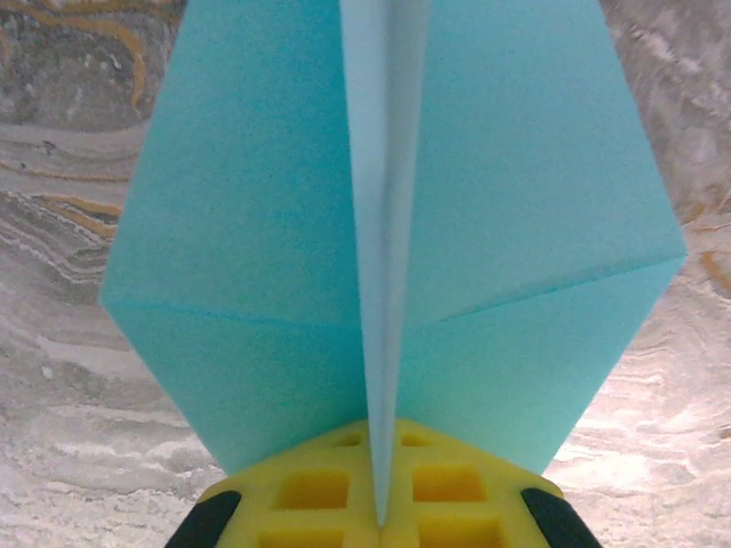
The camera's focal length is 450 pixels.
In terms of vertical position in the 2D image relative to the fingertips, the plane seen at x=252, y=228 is further up.
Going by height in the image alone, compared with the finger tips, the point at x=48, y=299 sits higher.
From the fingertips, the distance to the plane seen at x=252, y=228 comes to 2.2in.
